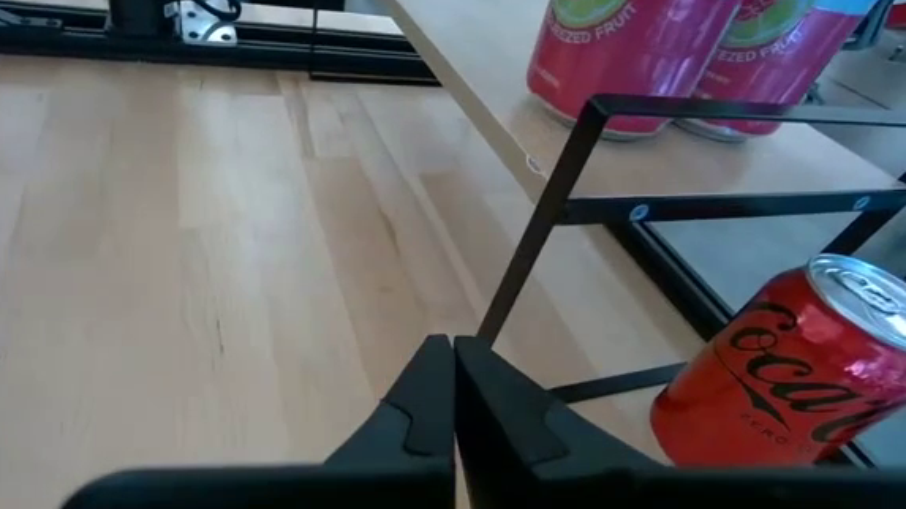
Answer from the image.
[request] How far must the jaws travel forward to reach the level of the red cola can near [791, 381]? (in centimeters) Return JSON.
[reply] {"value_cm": 8.2}
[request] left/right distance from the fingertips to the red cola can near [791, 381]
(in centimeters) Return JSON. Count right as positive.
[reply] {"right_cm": 14.7}
